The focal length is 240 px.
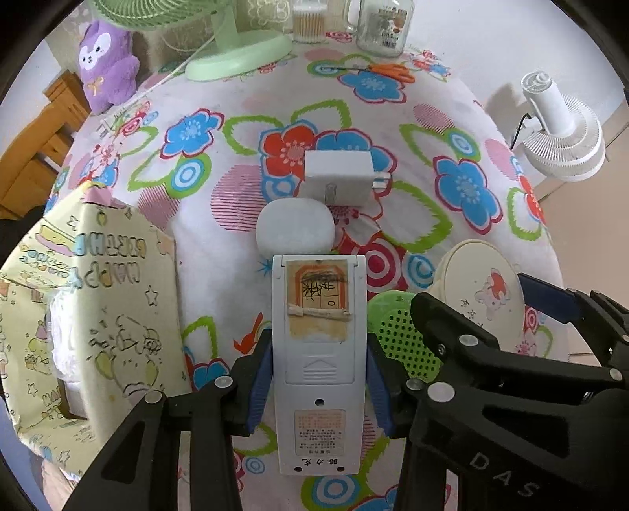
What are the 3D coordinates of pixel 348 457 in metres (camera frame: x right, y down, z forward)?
(0.016, 0.092, 0.095)

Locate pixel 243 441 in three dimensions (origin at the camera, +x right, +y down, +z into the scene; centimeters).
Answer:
(-5.2, 11.8, 13.5)

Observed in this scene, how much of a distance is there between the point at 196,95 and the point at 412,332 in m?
0.358

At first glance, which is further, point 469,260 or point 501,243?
point 501,243

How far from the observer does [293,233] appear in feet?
0.494

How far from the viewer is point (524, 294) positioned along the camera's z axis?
0.381ft

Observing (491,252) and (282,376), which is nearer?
(282,376)

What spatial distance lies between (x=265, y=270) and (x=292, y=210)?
0.046m

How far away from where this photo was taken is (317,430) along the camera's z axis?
0.099 meters

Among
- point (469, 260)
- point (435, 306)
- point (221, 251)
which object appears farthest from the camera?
point (221, 251)

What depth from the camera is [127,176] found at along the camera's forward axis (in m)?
0.188

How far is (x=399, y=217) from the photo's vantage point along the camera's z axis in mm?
176

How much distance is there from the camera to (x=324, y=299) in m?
0.107

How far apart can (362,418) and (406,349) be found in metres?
0.063

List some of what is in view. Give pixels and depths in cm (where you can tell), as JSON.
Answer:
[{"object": "white rounded case", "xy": [295, 226], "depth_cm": 15.1}, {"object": "green fan", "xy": [235, 51]}, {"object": "yellow printed paper bag", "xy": [98, 295]}, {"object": "pale grey remote control", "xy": [318, 353], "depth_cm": 10.4}, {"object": "glass jar", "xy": [385, 28]}, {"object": "round case", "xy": [483, 291], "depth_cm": 11.4}]

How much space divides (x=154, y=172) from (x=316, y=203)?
17.7 cm

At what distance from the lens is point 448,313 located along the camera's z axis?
8.7 centimetres

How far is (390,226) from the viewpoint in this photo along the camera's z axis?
0.174 metres
